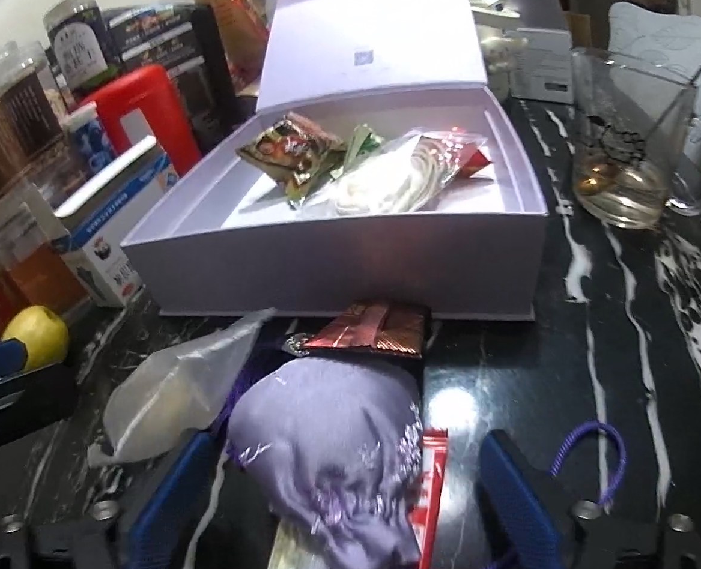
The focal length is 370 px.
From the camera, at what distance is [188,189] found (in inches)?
9.76

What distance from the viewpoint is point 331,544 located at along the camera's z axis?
80 millimetres

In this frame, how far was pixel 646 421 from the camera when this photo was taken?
11.0cm

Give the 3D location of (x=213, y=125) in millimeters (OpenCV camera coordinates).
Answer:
(-162, -196, 396)

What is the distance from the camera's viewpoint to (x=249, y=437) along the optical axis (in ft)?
0.321

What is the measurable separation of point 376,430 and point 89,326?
0.255 metres

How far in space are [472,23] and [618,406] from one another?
353 millimetres

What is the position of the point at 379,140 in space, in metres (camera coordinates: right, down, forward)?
(0.022, -0.113, 0.274)

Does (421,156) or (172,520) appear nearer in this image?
(172,520)

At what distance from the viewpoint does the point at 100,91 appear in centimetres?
24.7

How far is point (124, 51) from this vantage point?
0.302m

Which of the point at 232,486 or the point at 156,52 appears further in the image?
the point at 156,52

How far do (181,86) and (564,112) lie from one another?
460 millimetres

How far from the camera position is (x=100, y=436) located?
6.26 inches

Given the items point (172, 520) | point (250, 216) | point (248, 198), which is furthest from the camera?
point (248, 198)

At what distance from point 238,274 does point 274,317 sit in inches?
1.26

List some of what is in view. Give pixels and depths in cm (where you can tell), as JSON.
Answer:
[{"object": "clear zip bag", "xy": [172, 391]}, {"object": "open lilac box", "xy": [353, 272], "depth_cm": 16.6}, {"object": "dark red wrapper", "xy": [370, 331], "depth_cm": 13.0}, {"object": "purple drawstring pouch", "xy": [342, 476], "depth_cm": 9.0}, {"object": "glass mug", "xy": [629, 152]}]

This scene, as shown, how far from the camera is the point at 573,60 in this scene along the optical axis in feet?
0.538
